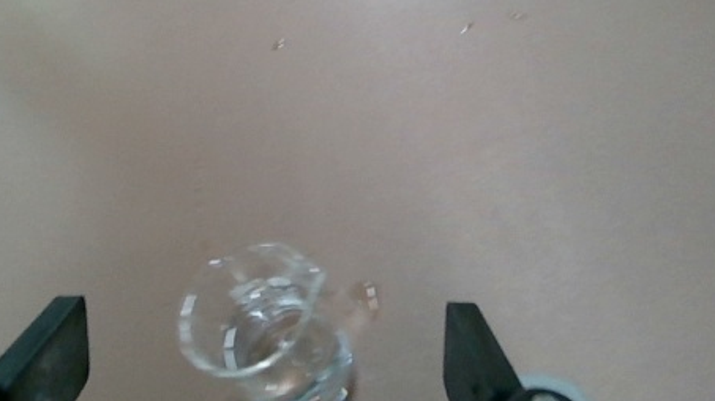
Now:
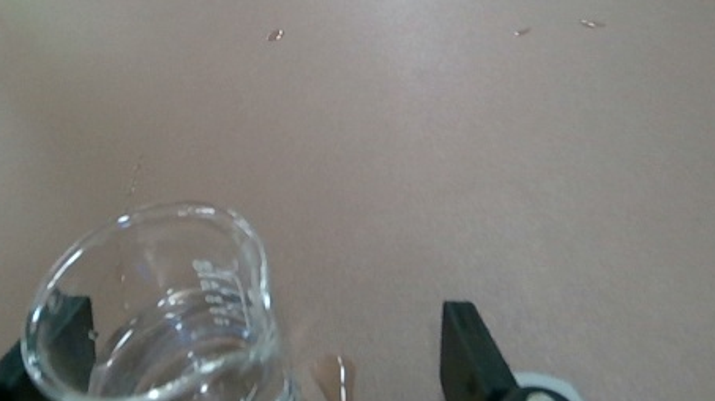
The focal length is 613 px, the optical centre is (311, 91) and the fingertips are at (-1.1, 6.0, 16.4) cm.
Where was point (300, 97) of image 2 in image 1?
[308, 98]
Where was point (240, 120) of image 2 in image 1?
[266, 123]
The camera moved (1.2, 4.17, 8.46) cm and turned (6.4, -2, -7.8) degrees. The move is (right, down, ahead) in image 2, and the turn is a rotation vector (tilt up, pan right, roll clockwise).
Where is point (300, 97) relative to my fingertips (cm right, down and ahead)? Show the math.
Same point in image 1: (308, 98)
Lens distortion: small
Without the rotation = (308, 98) rotated by (-6.4, 2, 7.8) degrees = (324, 168)
Shift in y = 168 - 97 = 71 px
Pixels from centre = 168 - 91 = 77 px
Depth = (focal length * move down - pixels from centre * move ahead) / shift = (613 * 4.17 - 77 * 8.46) / 71 = (2556.21 - 651.42) / 71 = 1904.79 / 71 = 26.8 cm
Right of the camera = (x - centre x) * depth / focal length = (300 - 311) * 26.8 / 613 = -0.5 cm
Down from the camera = (y - centre y) * depth / focal length = (97 - 91) * 26.8 / 613 = 0.3 cm
Offset = (right, down, depth) - fingertips = (-0.5, 0.3, 26.8) - (-1.1, 6.0, 16.4) = (0.6, -5.7, 10.4) cm
Would closing now pinch that exact spot? no
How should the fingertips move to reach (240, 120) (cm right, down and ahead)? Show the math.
Same point in image 1: (266, 123)
Lens distortion: small
Without the rotation = (266, 123) rotated by (-6.4, 2, 7.8) degrees = (278, 187)
Shift in y = 187 - 120 = 67 px
Pixels from centre = 187 - 91 = 96 px
Depth = (focal length * move down - pixels from centre * move ahead) / shift = (613 * 4.17 - 96 * 8.46) / 67 = (2556.21 - 812.16) / 67 = 1744.05 / 67 = 26.0 cm
Right of the camera = (x - centre x) * depth / focal length = (240 - 311) * 26.0 / 613 = -3.0 cm
Down from the camera = (y - centre y) * depth / focal length = (120 - 91) * 26.0 / 613 = 1.2 cm
Offset = (right, down, depth) - fingertips = (-3.0, 1.2, 26.0) - (-1.1, 6.0, 16.4) = (-1.9, -4.8, 9.6) cm
Would closing now pinch that exact spot? no
